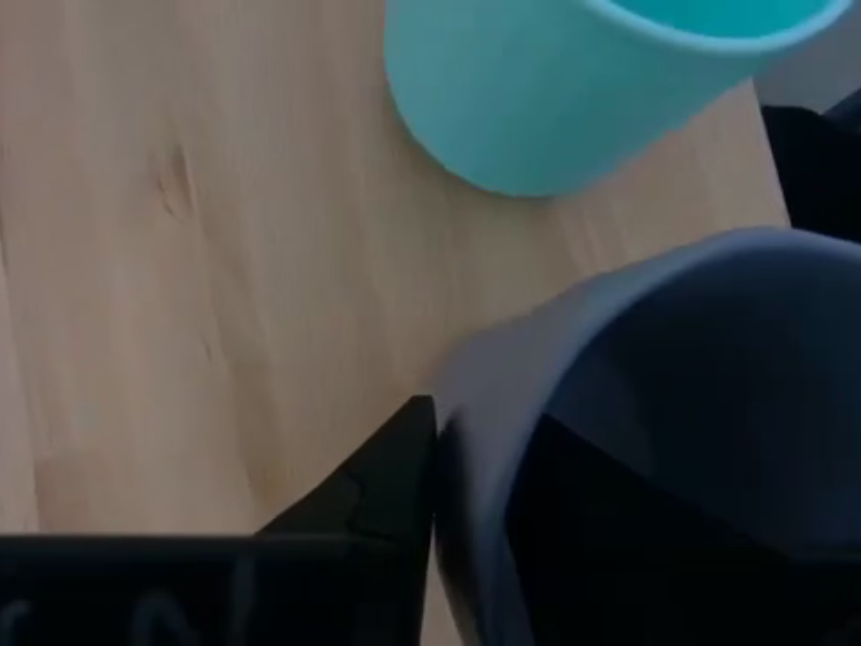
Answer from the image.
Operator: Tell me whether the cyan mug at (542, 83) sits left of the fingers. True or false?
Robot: False
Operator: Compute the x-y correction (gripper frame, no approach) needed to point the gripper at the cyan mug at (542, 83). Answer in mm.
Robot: right by 16; up by 62
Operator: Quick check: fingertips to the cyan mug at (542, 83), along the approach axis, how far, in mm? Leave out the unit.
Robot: 36
